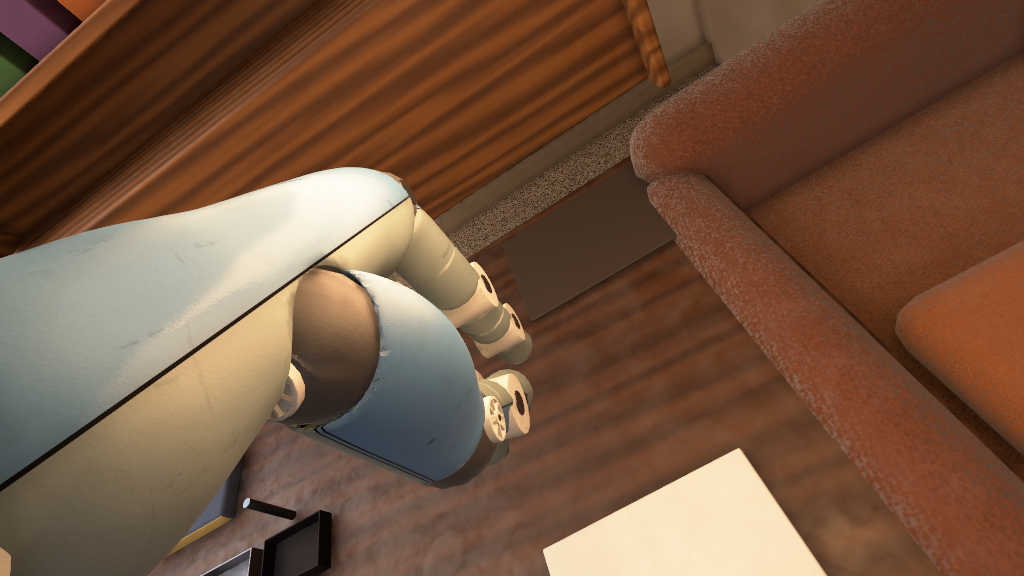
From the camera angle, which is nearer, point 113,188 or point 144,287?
point 144,287

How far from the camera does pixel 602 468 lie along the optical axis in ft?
2.160

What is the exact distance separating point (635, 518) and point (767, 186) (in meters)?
0.669

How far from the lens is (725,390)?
2.083 feet

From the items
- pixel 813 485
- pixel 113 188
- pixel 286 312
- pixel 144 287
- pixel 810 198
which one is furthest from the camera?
pixel 113 188

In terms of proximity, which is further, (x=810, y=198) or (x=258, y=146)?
(x=258, y=146)

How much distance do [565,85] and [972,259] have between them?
0.794 meters

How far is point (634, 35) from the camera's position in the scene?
105.3 centimetres

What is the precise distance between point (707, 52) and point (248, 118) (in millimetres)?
1971

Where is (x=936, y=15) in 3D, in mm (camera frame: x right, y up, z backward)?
(671, 431, -761)

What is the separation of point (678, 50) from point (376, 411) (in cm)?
245.4

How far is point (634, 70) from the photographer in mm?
1108

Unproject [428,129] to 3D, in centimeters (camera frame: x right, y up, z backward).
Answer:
(-18.8, 35.6, -108.2)

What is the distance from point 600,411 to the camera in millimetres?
706

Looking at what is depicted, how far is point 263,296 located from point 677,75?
2.448 meters

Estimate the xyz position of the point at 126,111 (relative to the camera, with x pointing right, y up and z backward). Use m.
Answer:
(-0.997, 0.456, -1.245)

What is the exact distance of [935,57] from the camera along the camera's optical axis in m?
0.811

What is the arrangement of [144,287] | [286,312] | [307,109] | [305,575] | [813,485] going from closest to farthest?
[144,287]
[286,312]
[813,485]
[305,575]
[307,109]

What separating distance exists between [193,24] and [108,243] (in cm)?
142.4

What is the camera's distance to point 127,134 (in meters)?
1.282

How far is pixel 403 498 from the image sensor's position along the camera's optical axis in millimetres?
794

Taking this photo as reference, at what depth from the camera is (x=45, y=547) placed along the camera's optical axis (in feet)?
0.204

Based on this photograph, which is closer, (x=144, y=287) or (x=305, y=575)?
(x=144, y=287)
